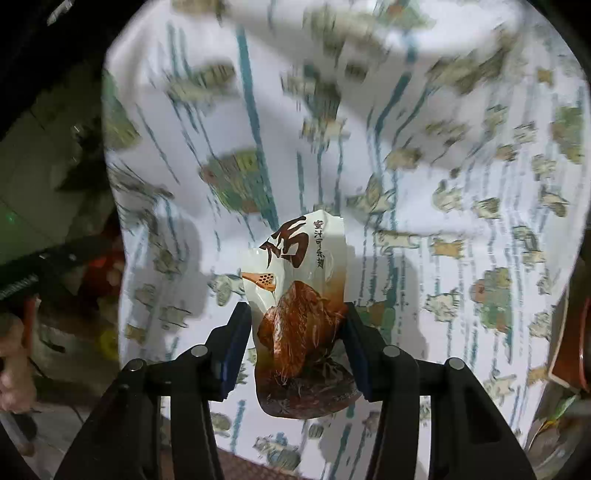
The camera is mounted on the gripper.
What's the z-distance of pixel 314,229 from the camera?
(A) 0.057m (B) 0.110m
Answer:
B
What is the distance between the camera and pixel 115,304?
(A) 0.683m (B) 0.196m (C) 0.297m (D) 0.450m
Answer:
D
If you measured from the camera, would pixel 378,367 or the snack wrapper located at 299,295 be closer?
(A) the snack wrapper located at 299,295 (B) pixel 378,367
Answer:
B
